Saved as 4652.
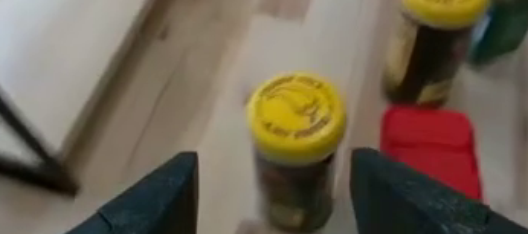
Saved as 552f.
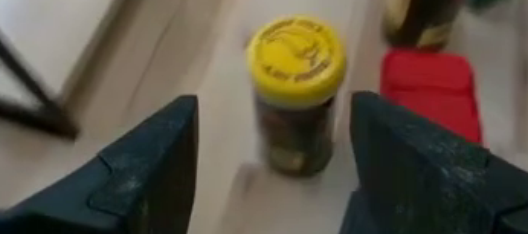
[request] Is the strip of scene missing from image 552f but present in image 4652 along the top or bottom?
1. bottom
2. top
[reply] 2
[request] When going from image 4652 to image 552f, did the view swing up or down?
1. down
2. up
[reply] 1
